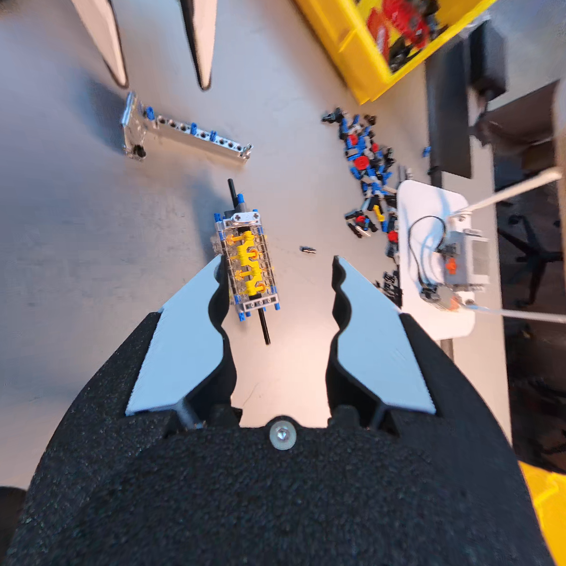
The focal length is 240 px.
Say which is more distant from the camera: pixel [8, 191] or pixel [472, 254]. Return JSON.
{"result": "pixel [472, 254]"}
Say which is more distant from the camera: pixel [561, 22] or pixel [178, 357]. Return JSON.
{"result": "pixel [561, 22]"}
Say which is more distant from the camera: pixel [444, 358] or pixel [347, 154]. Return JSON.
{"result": "pixel [347, 154]"}
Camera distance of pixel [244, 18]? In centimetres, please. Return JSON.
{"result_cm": 24.4}
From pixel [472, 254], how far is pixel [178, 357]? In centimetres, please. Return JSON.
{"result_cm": 38.4}
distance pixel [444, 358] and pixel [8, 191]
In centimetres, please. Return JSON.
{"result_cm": 27.1}
